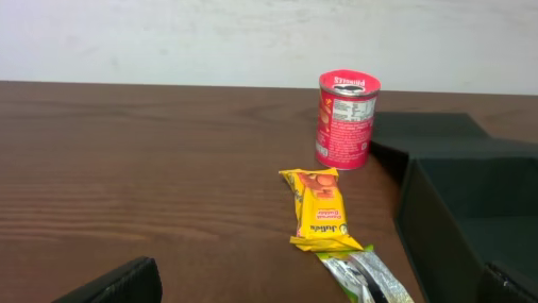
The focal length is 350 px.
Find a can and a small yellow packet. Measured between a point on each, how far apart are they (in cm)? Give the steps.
Can: at (350, 88), depth: about 38.4 cm
Small yellow packet: at (319, 205), depth: about 32.0 cm
Difference in the image plane: about 12.5 cm
Depth difference = 38.4 - 32.0 = 6.4 cm
Straight-line distance = sqrt(difference in the image plane^2 + depth difference^2) = sqrt(12.5^2 + 6.4^2) = 14.0 cm
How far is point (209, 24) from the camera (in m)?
0.57
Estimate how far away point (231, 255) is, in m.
0.30
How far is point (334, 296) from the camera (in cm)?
27.5
